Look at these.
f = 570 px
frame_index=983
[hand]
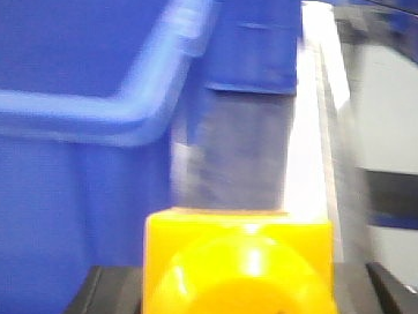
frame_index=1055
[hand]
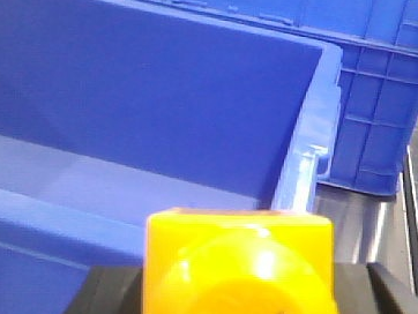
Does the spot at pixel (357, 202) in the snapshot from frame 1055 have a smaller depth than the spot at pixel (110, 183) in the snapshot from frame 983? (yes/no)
no
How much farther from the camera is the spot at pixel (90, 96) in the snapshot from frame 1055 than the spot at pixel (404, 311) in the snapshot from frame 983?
48.6 centimeters
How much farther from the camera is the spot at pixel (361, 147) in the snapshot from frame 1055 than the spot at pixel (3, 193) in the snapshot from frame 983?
28.4 centimeters
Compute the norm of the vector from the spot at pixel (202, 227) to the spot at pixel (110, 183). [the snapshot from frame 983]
~21.2 centimeters
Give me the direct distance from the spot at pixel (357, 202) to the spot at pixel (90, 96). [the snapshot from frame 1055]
~29.6 centimeters
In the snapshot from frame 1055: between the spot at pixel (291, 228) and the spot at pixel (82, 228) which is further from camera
the spot at pixel (82, 228)
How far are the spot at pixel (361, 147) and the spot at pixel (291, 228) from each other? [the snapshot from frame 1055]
~52.2 centimeters
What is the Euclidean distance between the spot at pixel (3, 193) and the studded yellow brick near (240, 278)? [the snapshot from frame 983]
~25.9 centimeters
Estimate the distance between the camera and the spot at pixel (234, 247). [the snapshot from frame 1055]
~8.2 centimeters
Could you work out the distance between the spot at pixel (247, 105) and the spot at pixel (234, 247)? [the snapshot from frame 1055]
~46.0 centimeters
